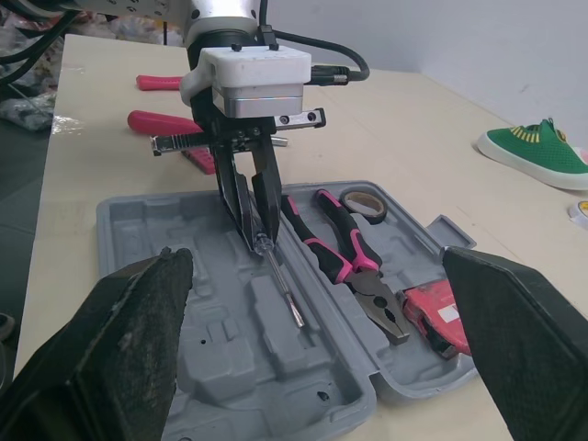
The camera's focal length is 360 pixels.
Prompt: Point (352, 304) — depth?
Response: 22.3 cm

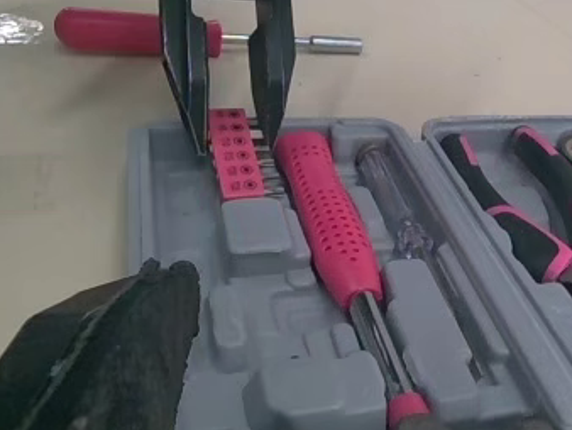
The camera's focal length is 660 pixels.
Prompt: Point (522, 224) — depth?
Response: 24.5 cm

